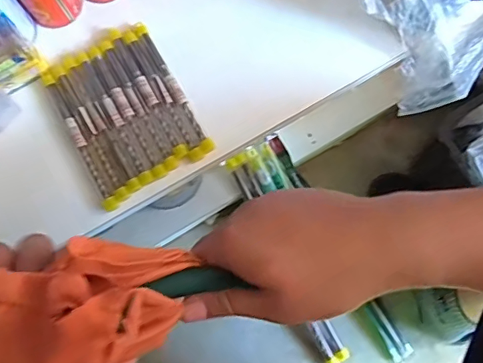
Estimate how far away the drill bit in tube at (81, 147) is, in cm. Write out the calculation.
Endpoints: (47, 68), (115, 209)
Physical span ~ 15.6 cm
Apparent span = sqrt((115 - 47)**2 + (209 - 68)**2) = 157 px
Focal length ~ 490 px
Distance = focal length * physical span / apparent span = 490 * 15.6 / 157 = 48.7 cm
